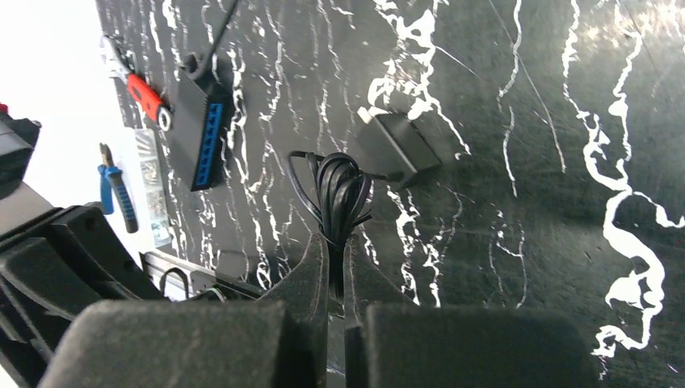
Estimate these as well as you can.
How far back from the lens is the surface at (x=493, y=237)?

23.0 centimeters

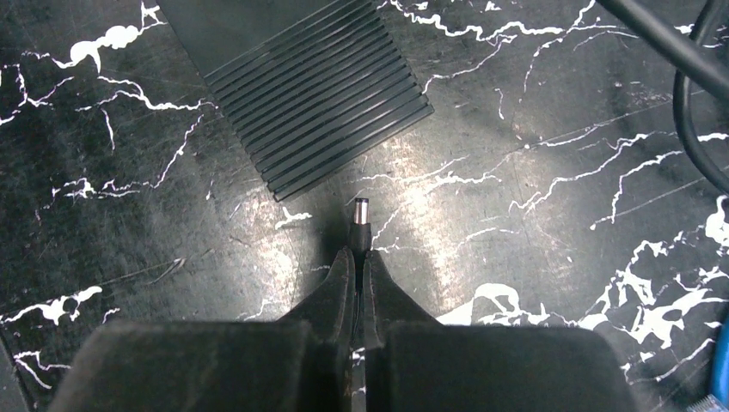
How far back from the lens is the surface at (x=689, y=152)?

15.8 centimeters

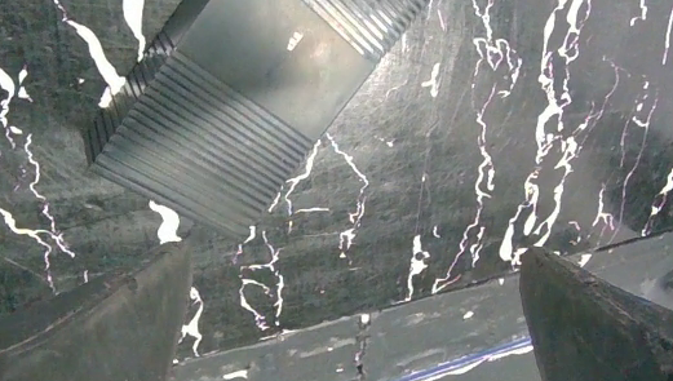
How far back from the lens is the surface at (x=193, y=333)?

27.4 centimeters

